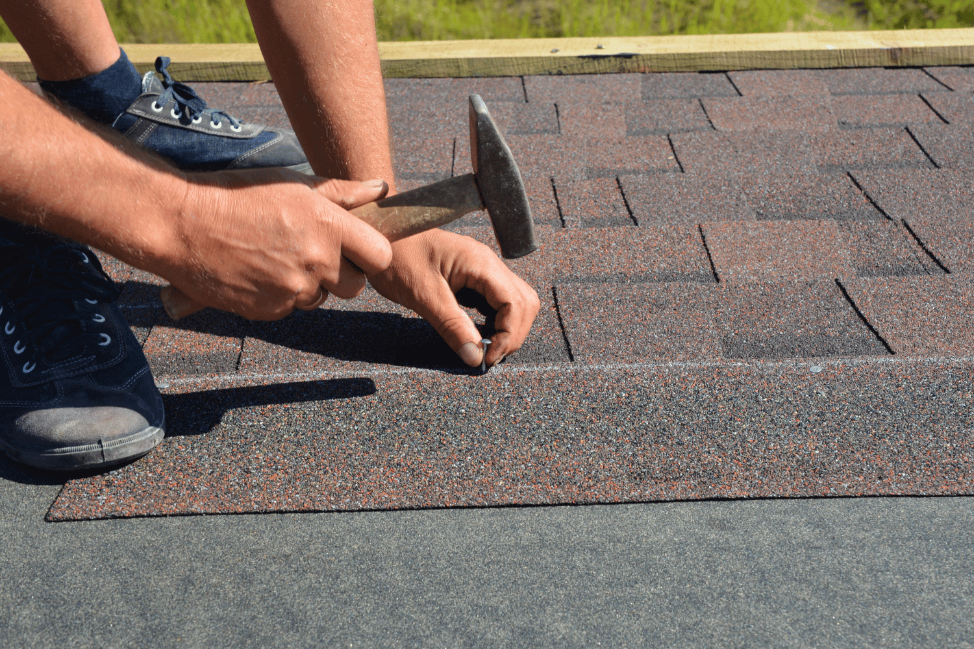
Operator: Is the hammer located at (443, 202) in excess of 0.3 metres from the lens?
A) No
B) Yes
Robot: B
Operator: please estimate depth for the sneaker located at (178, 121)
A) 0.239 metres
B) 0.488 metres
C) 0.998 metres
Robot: C
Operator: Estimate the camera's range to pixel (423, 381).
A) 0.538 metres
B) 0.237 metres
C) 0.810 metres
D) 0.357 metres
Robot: C
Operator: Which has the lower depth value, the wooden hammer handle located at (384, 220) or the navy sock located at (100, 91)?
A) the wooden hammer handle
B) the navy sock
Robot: A
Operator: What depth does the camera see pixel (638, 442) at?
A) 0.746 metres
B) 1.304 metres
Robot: A
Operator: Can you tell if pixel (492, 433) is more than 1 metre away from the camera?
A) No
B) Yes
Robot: A
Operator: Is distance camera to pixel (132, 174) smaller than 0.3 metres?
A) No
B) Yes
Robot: A
